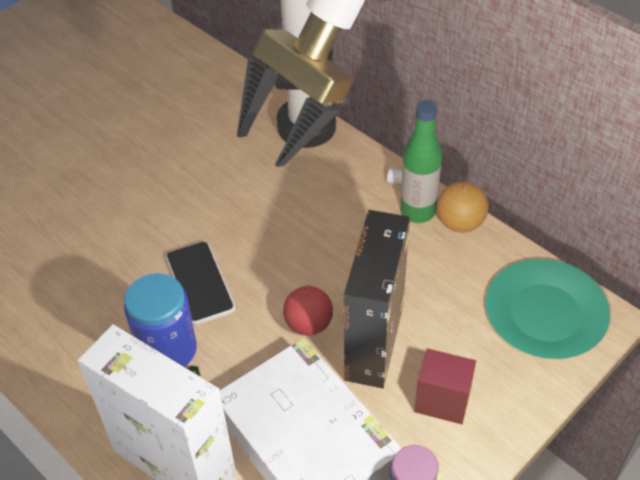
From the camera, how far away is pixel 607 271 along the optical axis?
5.740 feet

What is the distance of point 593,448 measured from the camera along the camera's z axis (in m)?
2.14

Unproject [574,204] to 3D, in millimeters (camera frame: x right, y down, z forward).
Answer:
(459, -64, 1708)

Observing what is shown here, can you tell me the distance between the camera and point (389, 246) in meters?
1.26

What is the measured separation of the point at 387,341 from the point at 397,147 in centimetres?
79.4

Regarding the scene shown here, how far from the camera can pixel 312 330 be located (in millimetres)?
1389

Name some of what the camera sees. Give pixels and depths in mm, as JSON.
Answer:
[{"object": "box", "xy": [375, 298], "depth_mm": 1206}, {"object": "plate", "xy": [547, 309], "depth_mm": 1442}]

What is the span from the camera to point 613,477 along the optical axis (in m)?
2.15

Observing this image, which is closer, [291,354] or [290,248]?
[291,354]

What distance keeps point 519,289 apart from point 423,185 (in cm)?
22.0

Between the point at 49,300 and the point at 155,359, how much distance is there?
1.381 feet

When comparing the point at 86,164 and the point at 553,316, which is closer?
the point at 553,316

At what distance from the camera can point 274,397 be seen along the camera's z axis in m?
1.29

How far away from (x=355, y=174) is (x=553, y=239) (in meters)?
0.43

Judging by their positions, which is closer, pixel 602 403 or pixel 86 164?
pixel 86 164

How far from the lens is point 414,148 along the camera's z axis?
1.45 m

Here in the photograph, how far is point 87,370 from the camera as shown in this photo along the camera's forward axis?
44.70 inches

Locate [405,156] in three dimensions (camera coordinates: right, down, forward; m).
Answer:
(0.133, -0.130, 1.470)
